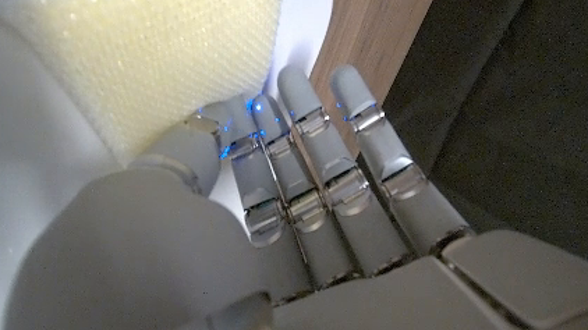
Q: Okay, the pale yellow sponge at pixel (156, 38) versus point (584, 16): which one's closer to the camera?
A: It's the pale yellow sponge at pixel (156, 38).
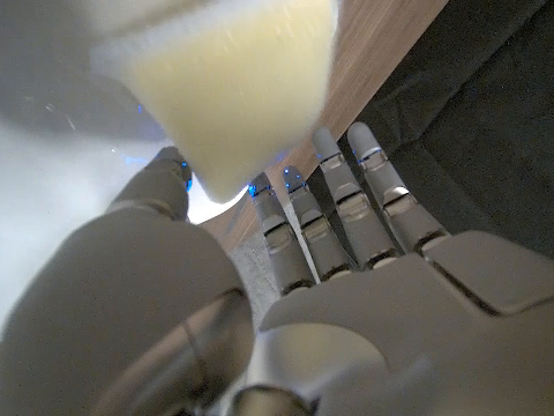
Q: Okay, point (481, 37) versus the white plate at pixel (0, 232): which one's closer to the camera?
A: It's the white plate at pixel (0, 232).
